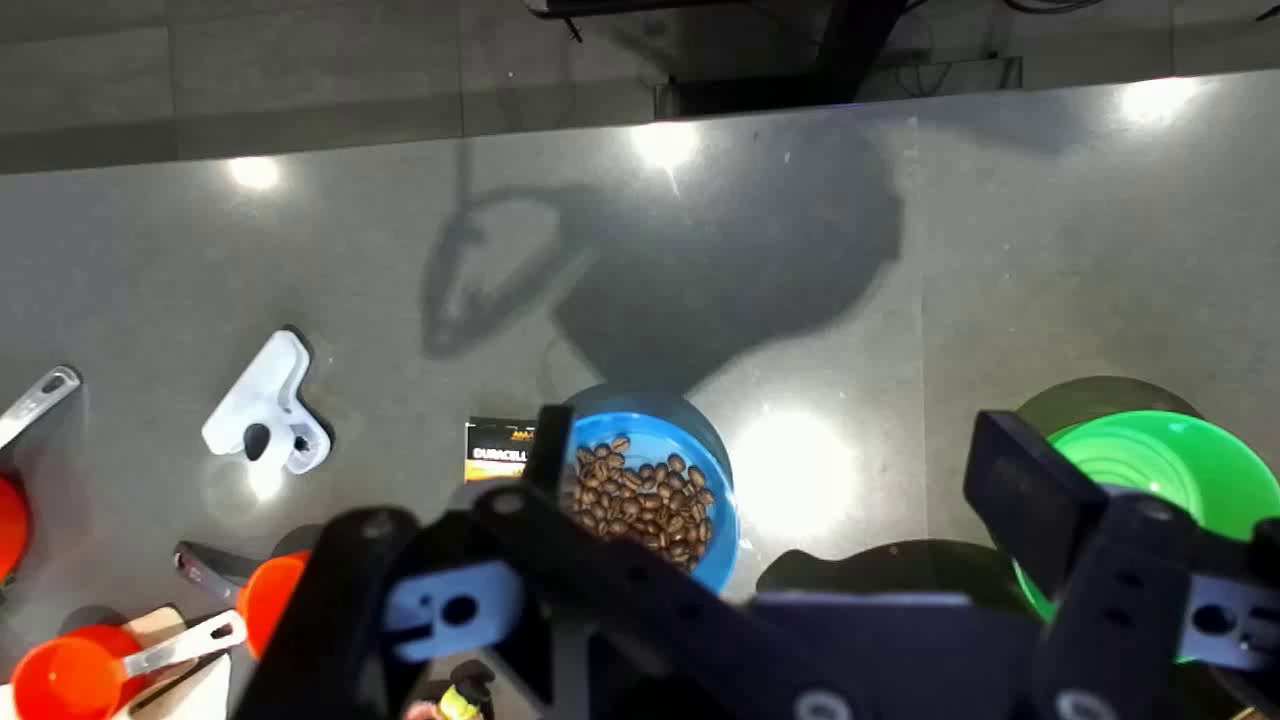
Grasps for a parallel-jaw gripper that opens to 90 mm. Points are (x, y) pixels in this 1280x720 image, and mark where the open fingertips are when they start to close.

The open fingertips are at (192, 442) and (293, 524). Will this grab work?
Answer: No

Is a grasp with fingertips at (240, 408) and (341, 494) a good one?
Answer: No

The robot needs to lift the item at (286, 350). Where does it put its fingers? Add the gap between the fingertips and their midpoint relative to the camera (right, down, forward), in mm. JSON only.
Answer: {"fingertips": [[237, 369], [340, 465]], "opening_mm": 90, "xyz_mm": [-222, 34, 459]}

